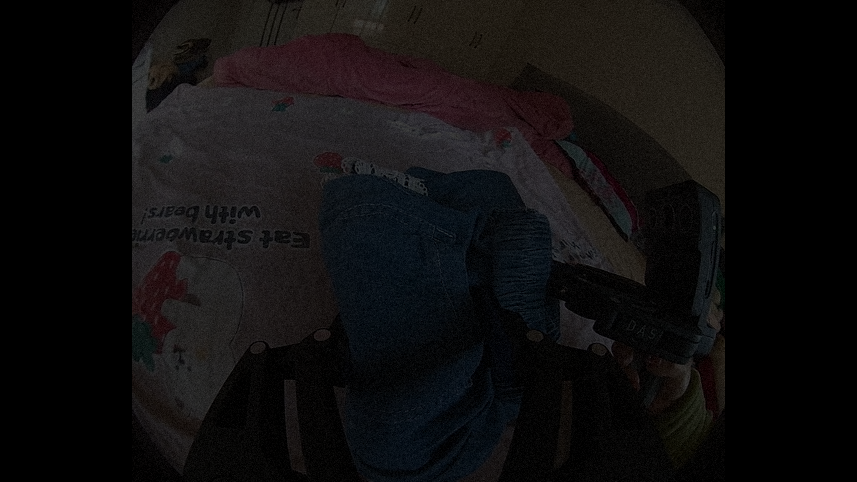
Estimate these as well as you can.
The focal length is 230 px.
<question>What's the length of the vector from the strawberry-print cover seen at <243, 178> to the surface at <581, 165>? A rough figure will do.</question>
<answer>roughly 1.31 m</answer>
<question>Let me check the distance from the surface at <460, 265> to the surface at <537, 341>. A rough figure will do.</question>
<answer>roughly 0.05 m</answer>
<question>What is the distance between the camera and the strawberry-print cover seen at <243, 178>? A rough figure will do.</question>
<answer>roughly 0.21 m</answer>
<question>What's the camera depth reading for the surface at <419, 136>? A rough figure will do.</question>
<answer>roughly 0.49 m</answer>
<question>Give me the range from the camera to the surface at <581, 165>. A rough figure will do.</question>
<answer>roughly 0.96 m</answer>
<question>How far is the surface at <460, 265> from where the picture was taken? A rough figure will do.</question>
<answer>roughly 0.11 m</answer>
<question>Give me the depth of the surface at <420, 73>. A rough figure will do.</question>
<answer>roughly 0.64 m</answer>
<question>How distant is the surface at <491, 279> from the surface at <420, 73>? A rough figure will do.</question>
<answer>roughly 0.78 m</answer>
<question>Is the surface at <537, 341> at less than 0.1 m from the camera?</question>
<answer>yes</answer>
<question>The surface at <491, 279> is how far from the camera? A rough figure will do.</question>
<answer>roughly 0.12 m</answer>
